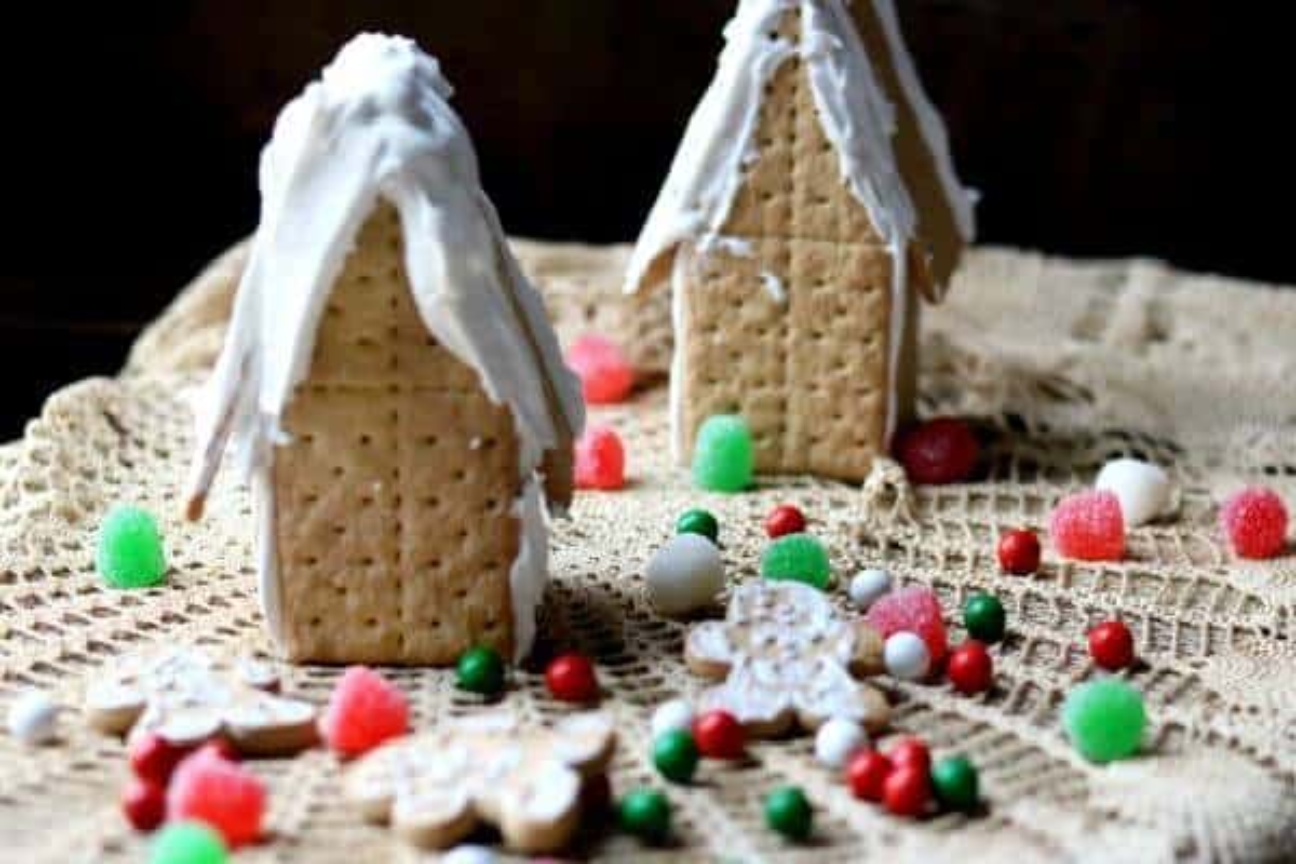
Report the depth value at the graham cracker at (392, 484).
About 73.1 cm.
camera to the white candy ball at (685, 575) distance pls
It's roughly 77.0 cm from the lens.
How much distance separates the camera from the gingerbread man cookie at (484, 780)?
Roughly 67.2 cm from the viewpoint.
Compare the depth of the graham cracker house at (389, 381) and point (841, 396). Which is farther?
Point (841, 396) is farther.
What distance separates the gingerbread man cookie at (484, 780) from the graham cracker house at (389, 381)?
Estimated: 10.4 cm.
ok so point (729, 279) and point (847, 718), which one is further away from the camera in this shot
Farther: point (729, 279)
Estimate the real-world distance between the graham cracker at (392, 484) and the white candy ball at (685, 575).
About 8.2 cm apart.
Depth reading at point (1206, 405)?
I'd estimate 96.2 cm.
